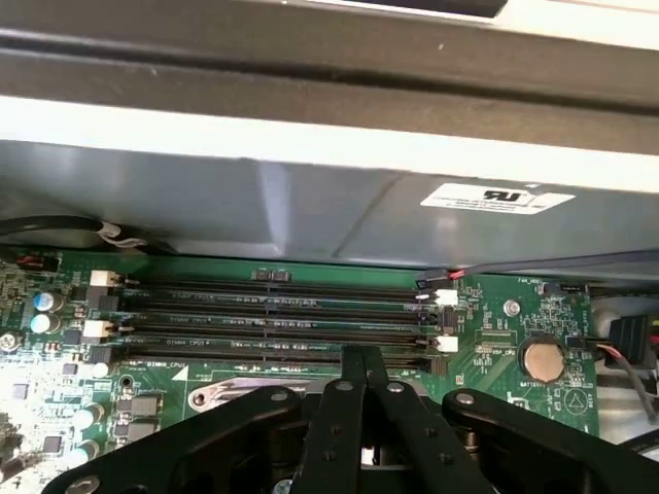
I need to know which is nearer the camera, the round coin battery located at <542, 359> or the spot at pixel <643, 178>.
Closer: the spot at pixel <643, 178>
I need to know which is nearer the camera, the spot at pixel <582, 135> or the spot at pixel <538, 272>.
Closer: the spot at pixel <582, 135>
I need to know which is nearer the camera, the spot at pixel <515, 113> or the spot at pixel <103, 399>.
Closer: the spot at pixel <515, 113>
